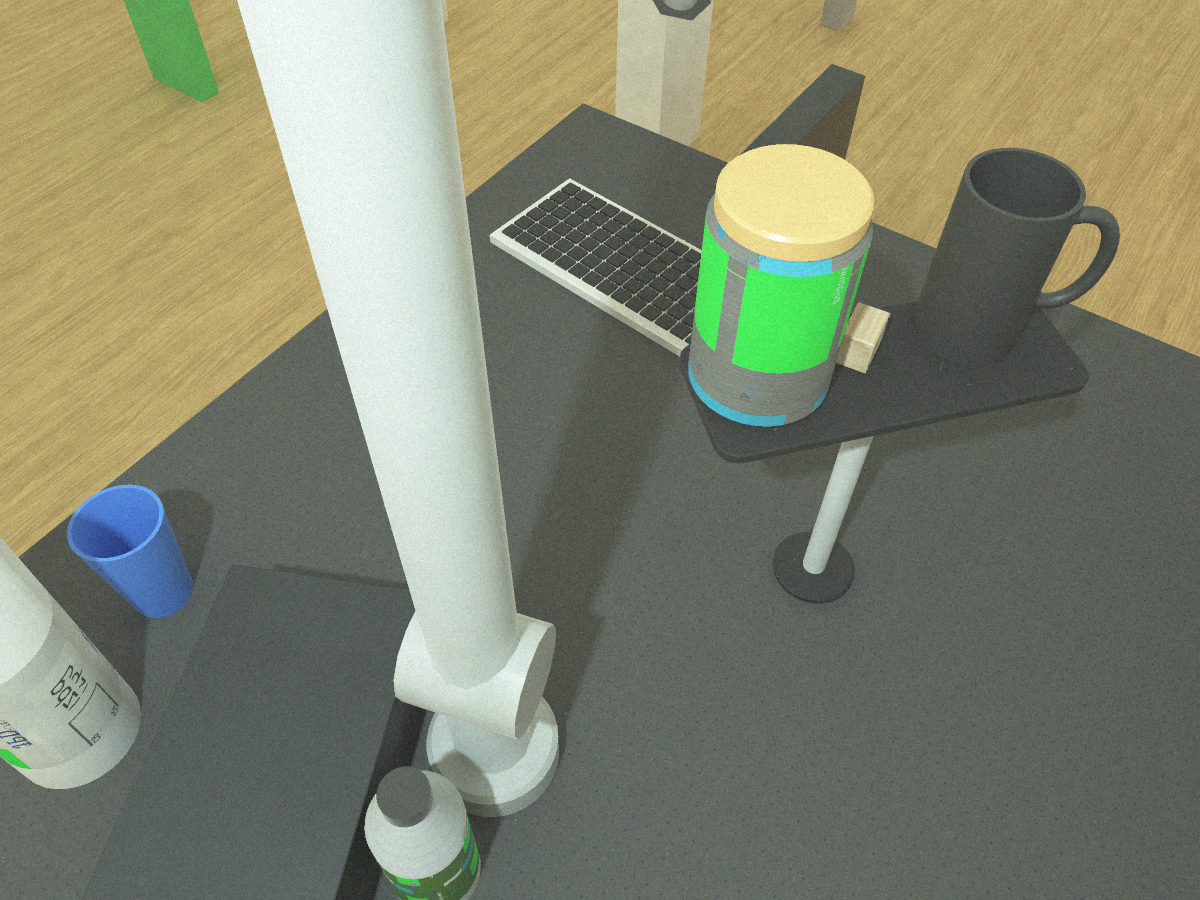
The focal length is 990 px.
What's the z-distance of the bottle at <422, 836> from the camera? No need to be exact. Reply in plain English. Roughly 56 centimetres.
What's the z-distance of the jar at <777, 281> from the camera? No need to be exact. Reply in plain English. Roughly 49 centimetres.
What's the z-distance of point <1131, 250> from the camera? No need to be exact. Reply in plain English. Roughly 216 centimetres.
What's the z-distance of point <388, 588> from the camera? No need to be exact. Reply in plain English. Roughly 70 centimetres.
What's the z-distance of the mug at <1005, 253> from the camera? No need to be exact. Reply in plain English. Roughly 55 centimetres.
What's the z-distance of the block at <862, 337> from the camera? No need to be exact. Reply in plain English. Roughly 60 centimetres.
Now determine: point <388, 714> or point <851, 154>, which is farther from the camera? Reply in plain English. The farther one is point <851, 154>.
Looking at this photo, what's the depth of point <956, 770>? No need to be exact. Reply in plain English. 72 centimetres or so.
